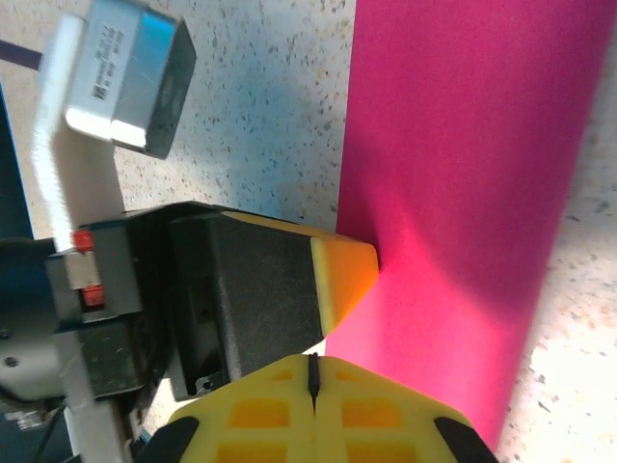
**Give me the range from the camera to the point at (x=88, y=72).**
104 millimetres

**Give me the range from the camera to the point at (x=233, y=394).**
70 millimetres

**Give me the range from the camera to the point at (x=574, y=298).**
113 millimetres

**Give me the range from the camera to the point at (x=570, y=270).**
112 millimetres

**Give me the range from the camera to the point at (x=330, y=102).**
156 millimetres

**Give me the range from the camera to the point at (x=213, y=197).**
225 millimetres

